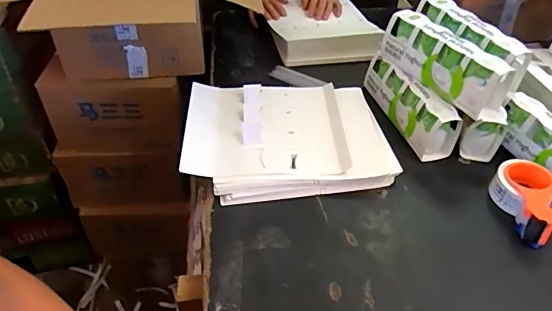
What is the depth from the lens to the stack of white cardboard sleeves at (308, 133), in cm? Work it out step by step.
Opposite edges: (179, 169), (403, 169)
True size across the view ≈ 44.5 cm
Apparent size = 403 - 179 = 224 px
Focal length ≈ 430 px
Depth = focal length * true size / apparent size = 430 * 44.5 / 224 = 85.4 cm
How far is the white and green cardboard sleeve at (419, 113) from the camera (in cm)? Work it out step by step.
Opposite edges: (376, 53), (451, 153)
True size across the view ≈ 26.7 cm
Apparent size = sqrt((451 - 376)^2 + (153 - 53)^2) = 125 px
Depth = focal length * true size / apparent size = 430 * 26.7 / 125 = 91.8 cm
